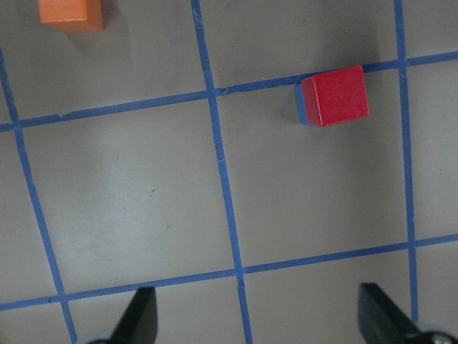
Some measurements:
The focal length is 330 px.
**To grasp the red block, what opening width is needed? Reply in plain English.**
The width across the red block works out to 5.0 cm.

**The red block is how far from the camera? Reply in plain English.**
The scene depth at the red block is 32.4 cm.

